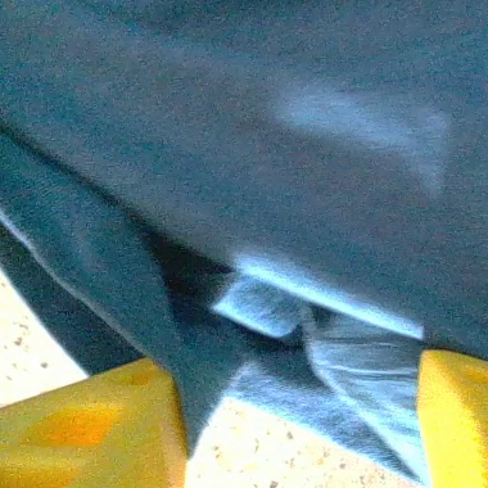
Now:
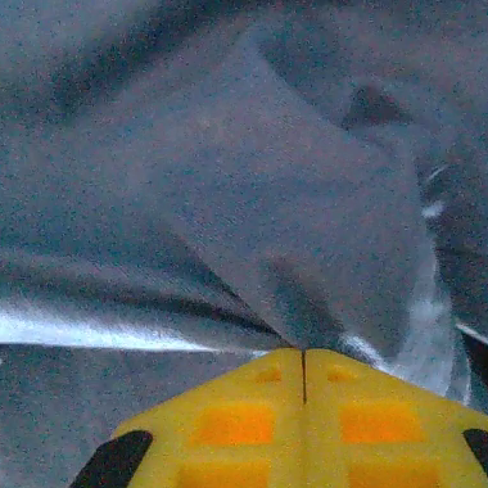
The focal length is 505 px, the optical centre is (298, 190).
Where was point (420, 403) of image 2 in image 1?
on the gripper
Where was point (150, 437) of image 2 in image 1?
on the gripper
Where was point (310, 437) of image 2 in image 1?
on the gripper
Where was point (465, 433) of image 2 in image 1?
on the gripper
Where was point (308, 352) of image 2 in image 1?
on the gripper
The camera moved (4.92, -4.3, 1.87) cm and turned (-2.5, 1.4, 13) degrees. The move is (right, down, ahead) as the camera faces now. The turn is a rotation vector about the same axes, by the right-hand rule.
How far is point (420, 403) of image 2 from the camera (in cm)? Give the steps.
In image 1: it moves with the camera, so can't triangulate
Estimated depth ~ 7.0 cm
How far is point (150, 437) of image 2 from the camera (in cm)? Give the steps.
In image 1: it moves with the camera, so can't triangulate
Estimated depth ~ 6.2 cm
